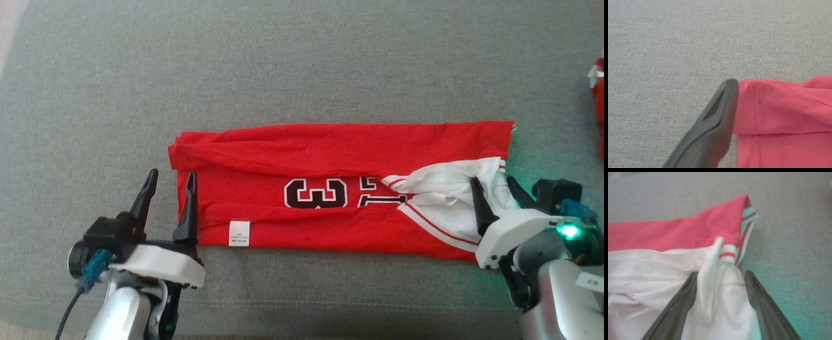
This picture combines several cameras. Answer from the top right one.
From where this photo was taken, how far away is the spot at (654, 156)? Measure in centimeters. Depth: 19 cm.
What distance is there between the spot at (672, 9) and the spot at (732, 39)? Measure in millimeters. Approximately 107 mm.
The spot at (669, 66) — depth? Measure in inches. About 10 in from the camera.
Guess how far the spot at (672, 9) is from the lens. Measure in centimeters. About 33 cm.
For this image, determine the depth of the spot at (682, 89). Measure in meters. About 0.23 m from the camera.
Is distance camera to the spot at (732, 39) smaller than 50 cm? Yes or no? Yes.
